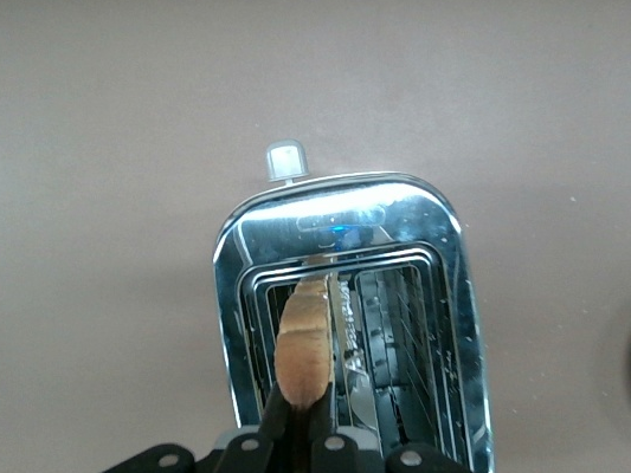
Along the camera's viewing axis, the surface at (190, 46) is 43cm out.
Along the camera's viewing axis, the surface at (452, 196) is 44cm out.
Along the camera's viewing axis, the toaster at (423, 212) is 26cm out.
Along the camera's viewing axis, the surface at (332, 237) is 26cm out.
